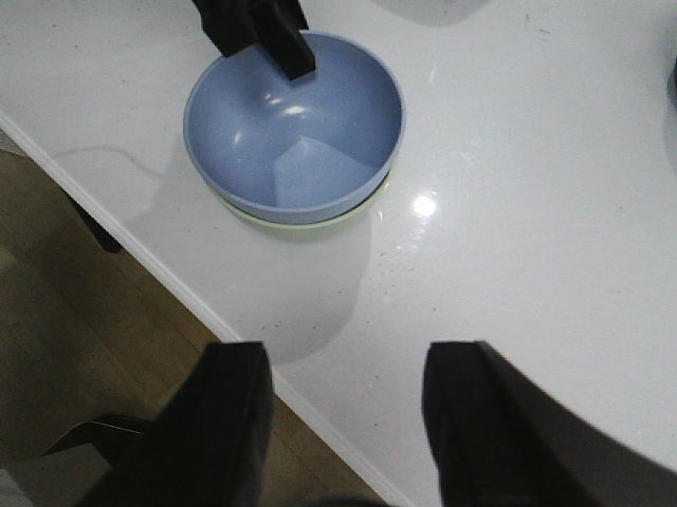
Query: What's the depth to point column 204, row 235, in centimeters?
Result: approx. 38 centimeters
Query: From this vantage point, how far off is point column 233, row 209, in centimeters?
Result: approx. 33 centimeters
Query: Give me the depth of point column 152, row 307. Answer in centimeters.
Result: approx. 112 centimeters
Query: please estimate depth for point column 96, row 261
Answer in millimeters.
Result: approx. 1168 millimeters
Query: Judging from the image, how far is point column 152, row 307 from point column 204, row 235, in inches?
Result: approx. 32 inches
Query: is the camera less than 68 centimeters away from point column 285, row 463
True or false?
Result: false
